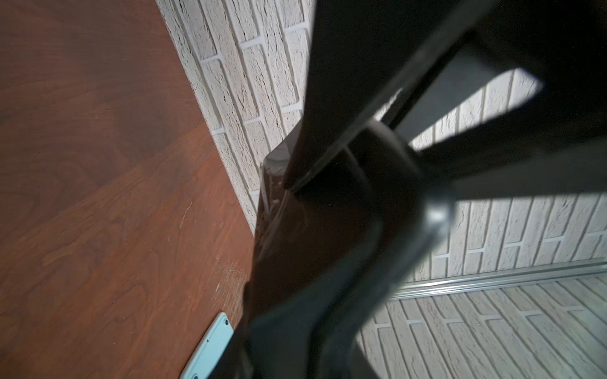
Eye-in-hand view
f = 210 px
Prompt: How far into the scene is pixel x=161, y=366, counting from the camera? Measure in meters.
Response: 0.259 m

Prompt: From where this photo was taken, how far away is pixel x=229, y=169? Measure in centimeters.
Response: 55.8 cm

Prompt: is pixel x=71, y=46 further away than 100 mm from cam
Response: Yes

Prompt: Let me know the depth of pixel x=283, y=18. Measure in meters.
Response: 0.411 m

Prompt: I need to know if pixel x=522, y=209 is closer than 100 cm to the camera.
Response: Yes

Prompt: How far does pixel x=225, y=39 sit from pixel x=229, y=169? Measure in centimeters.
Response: 26.8 cm

